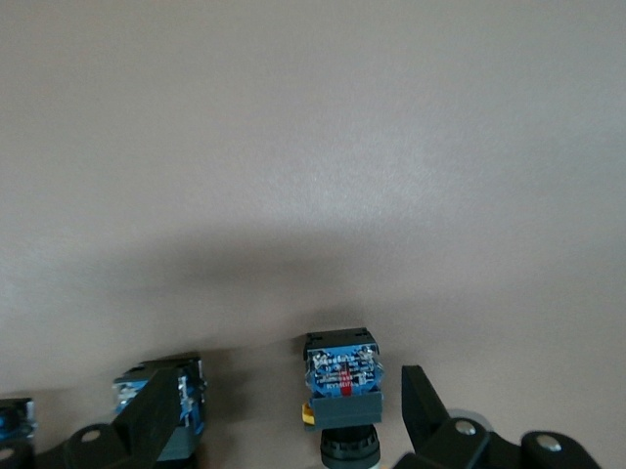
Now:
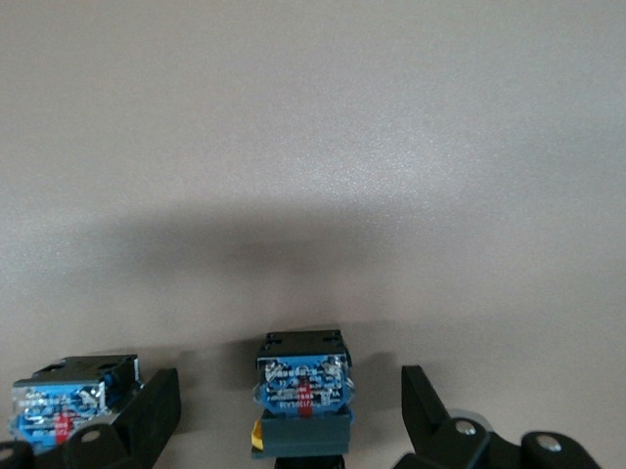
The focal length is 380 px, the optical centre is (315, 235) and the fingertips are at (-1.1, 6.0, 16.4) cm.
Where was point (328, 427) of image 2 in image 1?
[364, 402]
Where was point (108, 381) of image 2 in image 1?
[186, 376]
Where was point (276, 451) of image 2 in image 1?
[324, 424]
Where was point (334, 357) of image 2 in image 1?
[366, 346]
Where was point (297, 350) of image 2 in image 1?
[337, 343]
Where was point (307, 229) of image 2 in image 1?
[335, 247]
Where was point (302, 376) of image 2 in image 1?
[343, 362]
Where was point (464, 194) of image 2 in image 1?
[458, 214]
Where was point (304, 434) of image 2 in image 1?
[346, 409]
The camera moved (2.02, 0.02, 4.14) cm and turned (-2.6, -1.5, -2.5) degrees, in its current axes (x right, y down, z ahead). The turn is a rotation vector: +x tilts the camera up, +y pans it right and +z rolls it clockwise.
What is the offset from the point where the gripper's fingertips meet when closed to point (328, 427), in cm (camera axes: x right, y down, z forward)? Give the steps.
In image 1: (364, 402)
Lens distortion: small
Without the rotation = (364, 402) rotated by (2.6, 1.5, 2.5) degrees = (366, 384)
Parallax in y = 384 − 427 = -43 px
Pixels from centre = 384 − 235 = 149 px
Depth = (focal length × move down − pixels from centre × move ahead) ÷ parallax = (380 × 0.02 − 149 × 4.14) ÷ (-43) = (7.6 − 616.86) ÷ (-43) = -609.26 ÷ (-43) = 14.2 cm
Right of the camera = (x − centre x) × depth ÷ focal length = (328 − 315) × 14.2 ÷ 380 = 0.5 cm
Down from the camera = (y − centre y) × depth ÷ focal length = (427 − 235) × 14.2 ÷ 380 = 7.2 cm
Offset = (right, down, depth) − fingertips = (0.5, 7.2, 14.2) − (-1.1, 6.0, 16.4) = (1.6, 1.2, -2.2) cm
Between the fingers? maybe
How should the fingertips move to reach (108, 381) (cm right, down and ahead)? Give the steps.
In image 1: (186, 376)
Lens distortion: small
Without the rotation = (186, 376) rotated by (2.6, 1.5, 2.5) degrees = (193, 350)
Parallax in x = 193 − 108 = 85 px
Pixels from centre = 193 − 315 = -122 px
Depth = (focal length × move right − pixels from centre × move ahead) ÷ parallax = (380 × 2.02 − (-122) × 4.14) ÷ 85 = (767.6 − (-505.08)) ÷ 85 = 1272.68 ÷ 85 = 15.0 cm
Right of the camera = (x − centre x) × depth ÷ focal length = (108 − 315) × 15.0 ÷ 380 = -8.2 cm
Down from the camera = (y − centre y) × depth ÷ focal length = (381 − 235) × 15.0 ÷ 380 = 5.8 cm
Offset = (right, down, depth) − fingertips = (-8.2, 5.8, 15.0) − (-1.1, 6.0, 16.4) = (-7.1, -0.2, -1.4) cm
Between the fingers? no
